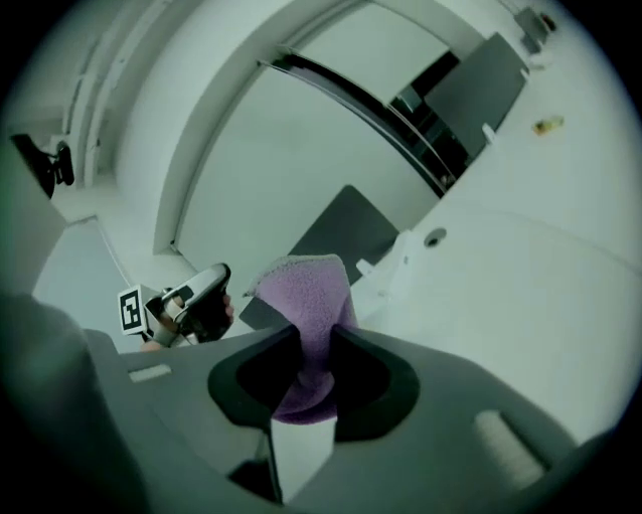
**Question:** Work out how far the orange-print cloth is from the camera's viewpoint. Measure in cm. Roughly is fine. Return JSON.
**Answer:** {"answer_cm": null}

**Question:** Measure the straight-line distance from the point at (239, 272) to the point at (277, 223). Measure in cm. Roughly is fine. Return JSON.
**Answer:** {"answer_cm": 40}

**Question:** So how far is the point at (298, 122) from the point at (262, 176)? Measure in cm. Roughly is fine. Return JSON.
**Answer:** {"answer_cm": 30}

